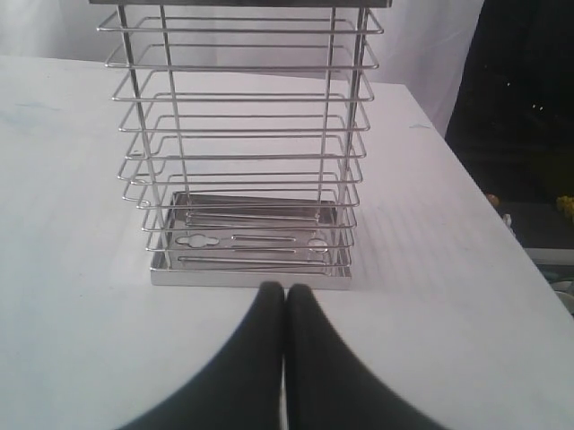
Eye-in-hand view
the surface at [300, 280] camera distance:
10cm
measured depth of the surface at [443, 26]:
69cm
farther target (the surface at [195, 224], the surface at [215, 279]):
the surface at [195, 224]
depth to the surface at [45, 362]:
27cm
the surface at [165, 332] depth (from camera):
30cm
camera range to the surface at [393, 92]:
68cm
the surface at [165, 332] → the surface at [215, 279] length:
6cm
